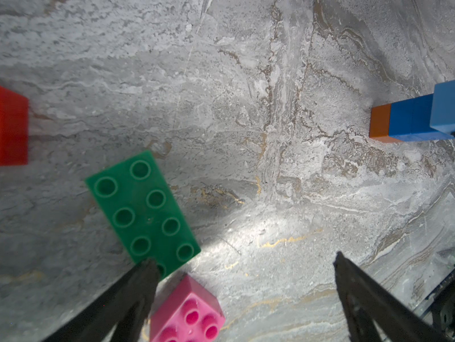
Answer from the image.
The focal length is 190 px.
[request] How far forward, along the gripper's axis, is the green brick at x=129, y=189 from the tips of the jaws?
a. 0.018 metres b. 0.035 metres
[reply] a
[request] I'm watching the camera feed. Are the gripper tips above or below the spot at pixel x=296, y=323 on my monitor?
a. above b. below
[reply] a
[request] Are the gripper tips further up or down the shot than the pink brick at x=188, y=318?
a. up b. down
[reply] a
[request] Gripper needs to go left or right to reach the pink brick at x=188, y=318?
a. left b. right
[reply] a
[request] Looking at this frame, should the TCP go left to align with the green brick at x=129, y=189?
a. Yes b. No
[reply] a
